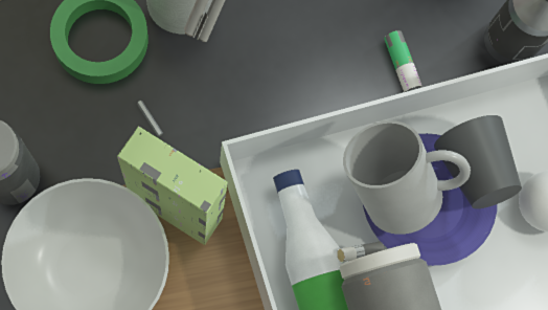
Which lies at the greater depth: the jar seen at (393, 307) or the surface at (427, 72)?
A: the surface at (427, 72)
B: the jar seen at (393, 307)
A: the surface at (427, 72)
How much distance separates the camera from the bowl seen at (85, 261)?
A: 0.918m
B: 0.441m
A: 0.918m
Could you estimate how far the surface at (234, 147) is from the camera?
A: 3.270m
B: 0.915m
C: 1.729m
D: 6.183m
B: 0.915m
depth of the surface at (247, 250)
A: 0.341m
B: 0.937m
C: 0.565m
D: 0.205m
B: 0.937m
